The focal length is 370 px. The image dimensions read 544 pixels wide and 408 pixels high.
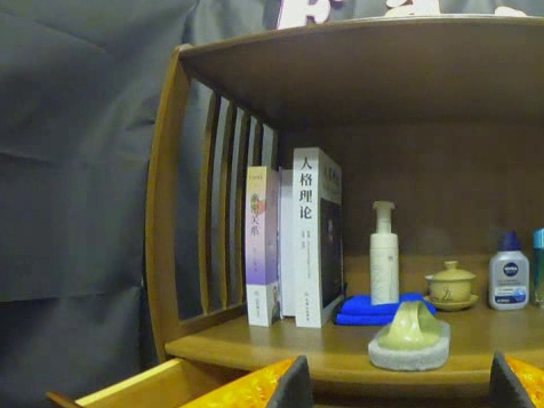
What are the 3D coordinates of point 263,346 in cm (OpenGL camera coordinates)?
(-1.9, -17.6, -38.6)

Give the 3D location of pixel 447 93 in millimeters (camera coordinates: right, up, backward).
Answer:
(240, 189, -475)

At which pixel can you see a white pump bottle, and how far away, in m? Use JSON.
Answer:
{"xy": [385, 250], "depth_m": 0.524}

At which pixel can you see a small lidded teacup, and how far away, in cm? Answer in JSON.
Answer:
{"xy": [452, 286], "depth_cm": 48.6}

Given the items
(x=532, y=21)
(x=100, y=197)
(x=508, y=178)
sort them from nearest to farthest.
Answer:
(x=532, y=21), (x=508, y=178), (x=100, y=197)

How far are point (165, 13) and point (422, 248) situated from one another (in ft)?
3.96

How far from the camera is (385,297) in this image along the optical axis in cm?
51.0

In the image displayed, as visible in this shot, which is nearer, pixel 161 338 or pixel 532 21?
pixel 532 21

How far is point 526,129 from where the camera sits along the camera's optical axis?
0.54m

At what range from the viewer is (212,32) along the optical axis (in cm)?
121.5

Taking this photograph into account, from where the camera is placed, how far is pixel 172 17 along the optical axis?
115.4 centimetres

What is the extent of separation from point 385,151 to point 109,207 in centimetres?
69.7

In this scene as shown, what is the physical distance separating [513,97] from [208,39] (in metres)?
1.08

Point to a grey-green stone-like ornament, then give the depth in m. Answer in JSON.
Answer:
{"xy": [409, 341], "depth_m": 0.288}

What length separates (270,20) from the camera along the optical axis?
3.987 feet

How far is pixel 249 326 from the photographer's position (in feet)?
1.56

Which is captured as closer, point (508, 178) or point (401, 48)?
point (401, 48)

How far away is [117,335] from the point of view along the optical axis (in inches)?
33.08

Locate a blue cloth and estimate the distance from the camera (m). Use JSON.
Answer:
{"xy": [365, 311], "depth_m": 0.465}

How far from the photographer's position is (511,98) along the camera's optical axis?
452 millimetres

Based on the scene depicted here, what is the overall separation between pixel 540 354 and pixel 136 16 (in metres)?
1.35

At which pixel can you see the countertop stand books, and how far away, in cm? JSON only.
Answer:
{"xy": [308, 241], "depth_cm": 47.8}
